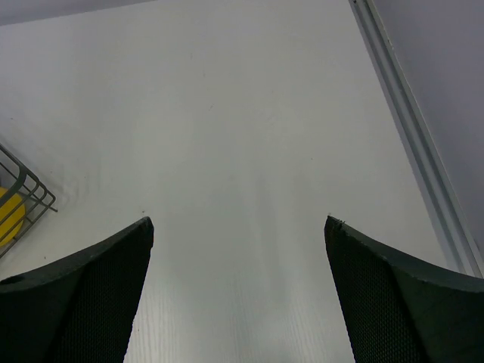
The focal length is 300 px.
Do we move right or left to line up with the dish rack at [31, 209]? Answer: left
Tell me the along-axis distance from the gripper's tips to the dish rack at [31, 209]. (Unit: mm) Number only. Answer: 159
